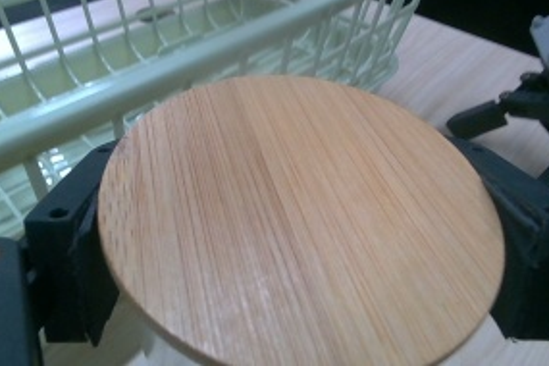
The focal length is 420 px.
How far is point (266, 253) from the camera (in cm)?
6.5
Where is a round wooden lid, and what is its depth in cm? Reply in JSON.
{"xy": [303, 235], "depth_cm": 6.8}
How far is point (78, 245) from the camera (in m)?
0.068
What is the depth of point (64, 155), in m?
0.299
